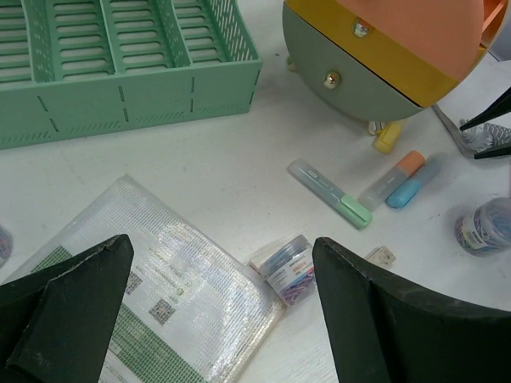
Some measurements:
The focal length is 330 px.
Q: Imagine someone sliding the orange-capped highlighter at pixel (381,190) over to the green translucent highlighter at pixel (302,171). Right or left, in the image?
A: left
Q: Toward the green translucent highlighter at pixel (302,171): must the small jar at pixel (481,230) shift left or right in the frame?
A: left
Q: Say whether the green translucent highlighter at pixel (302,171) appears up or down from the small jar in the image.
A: up
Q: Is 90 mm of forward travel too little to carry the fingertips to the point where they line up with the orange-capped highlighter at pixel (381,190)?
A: yes
